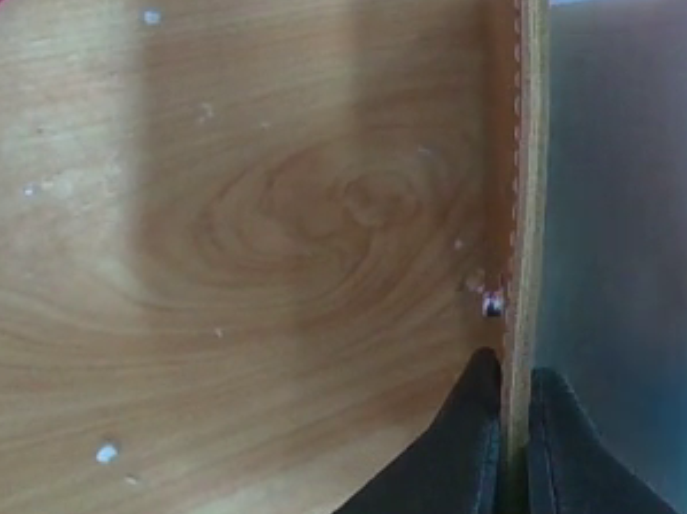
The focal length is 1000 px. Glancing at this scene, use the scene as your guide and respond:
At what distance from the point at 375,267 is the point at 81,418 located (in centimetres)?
5.4

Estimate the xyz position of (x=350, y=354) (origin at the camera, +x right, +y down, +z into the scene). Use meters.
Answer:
(0.002, 0.017, 0.179)

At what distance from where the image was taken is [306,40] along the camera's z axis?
6.60 inches

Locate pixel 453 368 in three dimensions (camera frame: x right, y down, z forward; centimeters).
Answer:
(2.1, 2.1, 18.9)

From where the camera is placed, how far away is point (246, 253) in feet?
0.549

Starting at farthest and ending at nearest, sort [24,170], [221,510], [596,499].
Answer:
[221,510] → [24,170] → [596,499]

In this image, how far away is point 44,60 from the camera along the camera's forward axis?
0.150 m

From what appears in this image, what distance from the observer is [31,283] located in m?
0.153

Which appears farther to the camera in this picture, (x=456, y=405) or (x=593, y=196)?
(x=593, y=196)

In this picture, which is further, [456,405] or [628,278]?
[628,278]

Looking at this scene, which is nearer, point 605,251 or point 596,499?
point 596,499

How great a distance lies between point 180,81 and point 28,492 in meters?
0.065

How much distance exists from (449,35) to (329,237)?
4.3 centimetres

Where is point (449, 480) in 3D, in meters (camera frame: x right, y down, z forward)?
(0.011, 0.022, 0.098)

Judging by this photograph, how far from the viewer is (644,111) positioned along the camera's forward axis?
15.5cm

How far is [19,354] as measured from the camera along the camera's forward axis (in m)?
0.153

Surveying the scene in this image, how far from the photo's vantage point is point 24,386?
0.154 meters

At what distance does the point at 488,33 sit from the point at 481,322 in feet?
0.180

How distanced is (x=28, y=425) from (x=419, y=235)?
0.071 meters

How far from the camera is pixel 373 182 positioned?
17.6cm

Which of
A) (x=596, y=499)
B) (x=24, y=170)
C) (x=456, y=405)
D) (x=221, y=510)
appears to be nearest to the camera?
(x=596, y=499)

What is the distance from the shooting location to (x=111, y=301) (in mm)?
158

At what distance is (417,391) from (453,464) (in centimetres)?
8.3
